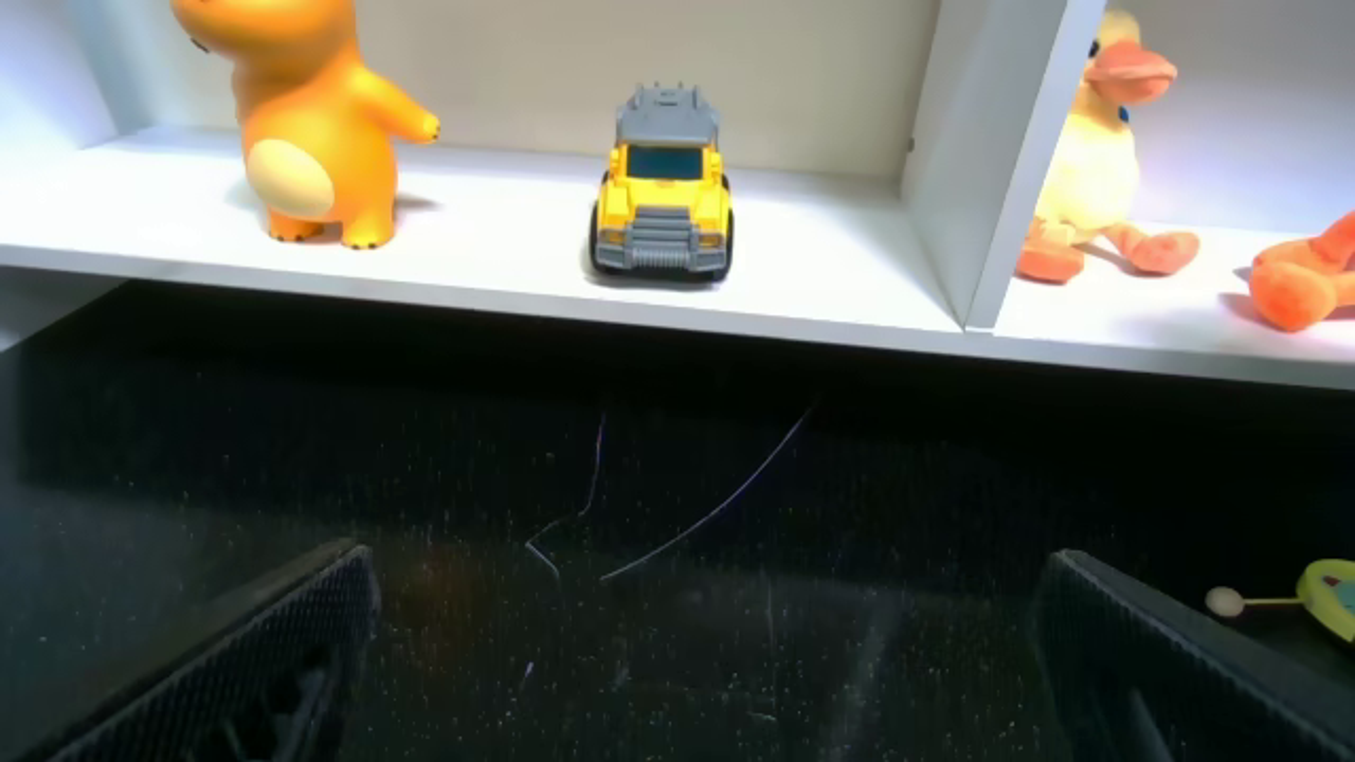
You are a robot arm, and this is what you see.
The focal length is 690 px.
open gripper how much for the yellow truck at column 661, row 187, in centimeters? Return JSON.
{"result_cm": 5.3}
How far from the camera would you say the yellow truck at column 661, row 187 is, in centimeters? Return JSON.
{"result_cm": 28.9}
